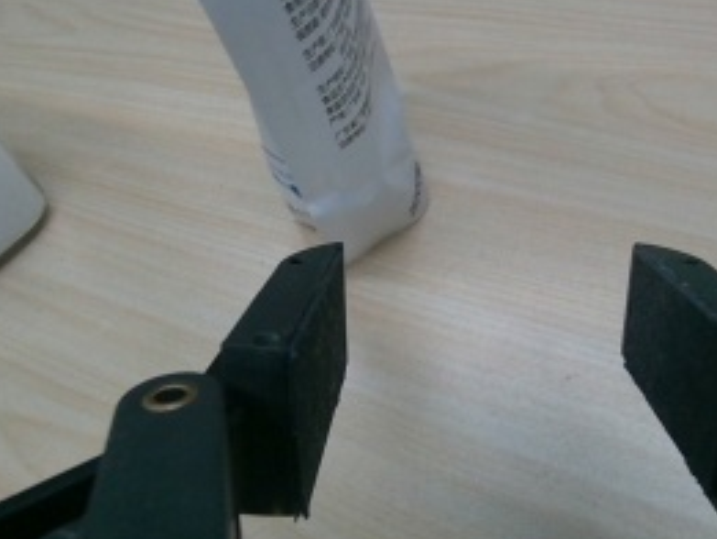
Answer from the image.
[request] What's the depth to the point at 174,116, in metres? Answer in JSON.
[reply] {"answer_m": 0.261}
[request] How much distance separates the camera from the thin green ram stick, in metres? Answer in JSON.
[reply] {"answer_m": null}
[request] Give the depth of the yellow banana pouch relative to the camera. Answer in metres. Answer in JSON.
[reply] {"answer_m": null}
